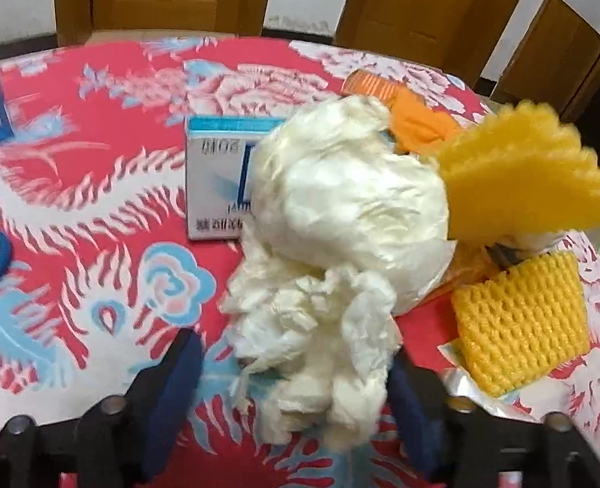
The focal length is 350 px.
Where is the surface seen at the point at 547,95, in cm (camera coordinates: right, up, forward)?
(176.9, 105.4, 188.3)

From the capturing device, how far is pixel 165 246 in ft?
0.477

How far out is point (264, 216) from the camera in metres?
0.096

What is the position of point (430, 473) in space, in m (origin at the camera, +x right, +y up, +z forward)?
(0.029, -0.051, 0.063)

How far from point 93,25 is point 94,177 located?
188.6cm

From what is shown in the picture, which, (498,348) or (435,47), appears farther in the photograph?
(435,47)

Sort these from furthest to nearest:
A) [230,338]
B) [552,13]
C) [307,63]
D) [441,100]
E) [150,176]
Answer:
[552,13] > [441,100] > [307,63] > [150,176] > [230,338]

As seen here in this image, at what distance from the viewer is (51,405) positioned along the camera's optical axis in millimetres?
94

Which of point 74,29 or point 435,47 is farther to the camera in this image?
point 435,47

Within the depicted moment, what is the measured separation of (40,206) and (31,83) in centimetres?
15.1

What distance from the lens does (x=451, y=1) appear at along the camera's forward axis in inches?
61.64

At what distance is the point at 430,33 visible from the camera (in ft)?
5.734

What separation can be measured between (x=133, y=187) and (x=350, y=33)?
5.597 feet

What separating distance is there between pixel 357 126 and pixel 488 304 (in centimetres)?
10.6

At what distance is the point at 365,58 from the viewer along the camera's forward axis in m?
0.327

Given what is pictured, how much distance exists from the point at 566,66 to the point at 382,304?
2.698m

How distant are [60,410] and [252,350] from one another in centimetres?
7.7

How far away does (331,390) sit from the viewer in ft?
0.285

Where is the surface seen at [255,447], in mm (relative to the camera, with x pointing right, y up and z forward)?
(-15, -70, 106)

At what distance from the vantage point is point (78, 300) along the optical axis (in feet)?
0.394

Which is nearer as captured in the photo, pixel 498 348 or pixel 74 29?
pixel 498 348

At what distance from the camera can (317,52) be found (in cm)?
30.6

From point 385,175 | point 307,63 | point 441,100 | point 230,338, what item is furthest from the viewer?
point 441,100
